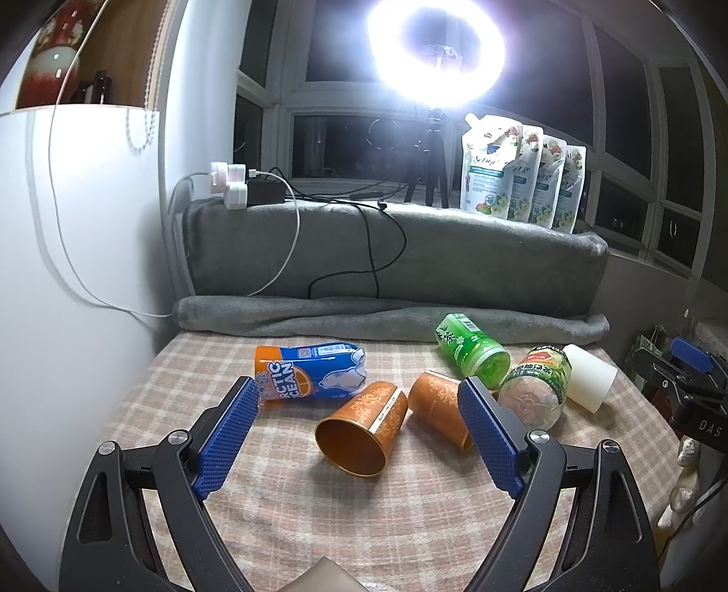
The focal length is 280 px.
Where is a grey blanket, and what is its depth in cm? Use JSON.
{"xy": [340, 317], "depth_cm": 43.5}
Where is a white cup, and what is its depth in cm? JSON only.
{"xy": [592, 377], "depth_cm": 27.0}
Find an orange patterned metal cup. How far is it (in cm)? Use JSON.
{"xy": [365, 422], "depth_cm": 21.8}
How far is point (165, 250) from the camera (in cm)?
42.8
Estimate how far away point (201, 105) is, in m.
0.42
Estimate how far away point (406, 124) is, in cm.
99.4
